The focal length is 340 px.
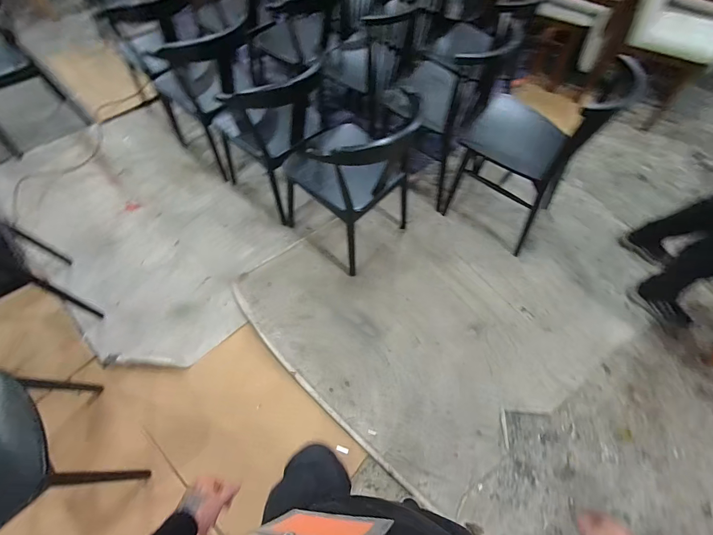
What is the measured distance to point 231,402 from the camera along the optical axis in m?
1.359

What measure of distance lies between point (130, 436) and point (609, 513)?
1.775m

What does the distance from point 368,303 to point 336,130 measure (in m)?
0.864

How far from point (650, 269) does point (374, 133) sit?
1533mm

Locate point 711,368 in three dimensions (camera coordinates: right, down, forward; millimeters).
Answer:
(1488, 421, 1416)

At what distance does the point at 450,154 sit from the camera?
1.650 meters

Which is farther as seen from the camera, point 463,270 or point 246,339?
point 463,270

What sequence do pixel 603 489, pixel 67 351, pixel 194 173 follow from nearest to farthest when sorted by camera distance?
1. pixel 603 489
2. pixel 67 351
3. pixel 194 173

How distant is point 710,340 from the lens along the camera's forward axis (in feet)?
4.688

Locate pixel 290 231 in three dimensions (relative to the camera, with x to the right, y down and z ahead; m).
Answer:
(-0.353, -0.193, 1.816)

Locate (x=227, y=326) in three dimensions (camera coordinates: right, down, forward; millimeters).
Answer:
(-589, 269, 1536)

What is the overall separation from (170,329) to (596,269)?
208.8 centimetres

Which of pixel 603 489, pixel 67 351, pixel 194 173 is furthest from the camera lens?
pixel 194 173

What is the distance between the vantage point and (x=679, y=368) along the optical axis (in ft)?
4.732

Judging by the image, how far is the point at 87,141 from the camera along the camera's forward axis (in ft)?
7.216

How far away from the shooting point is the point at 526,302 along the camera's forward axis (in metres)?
1.629

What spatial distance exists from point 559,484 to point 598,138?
2.008 m

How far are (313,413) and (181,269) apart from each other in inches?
39.25

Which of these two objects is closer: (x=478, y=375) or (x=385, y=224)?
(x=478, y=375)

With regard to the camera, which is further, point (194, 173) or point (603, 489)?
point (194, 173)

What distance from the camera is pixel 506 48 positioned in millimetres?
1381

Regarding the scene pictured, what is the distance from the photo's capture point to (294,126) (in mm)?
1509

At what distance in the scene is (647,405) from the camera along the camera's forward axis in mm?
1350
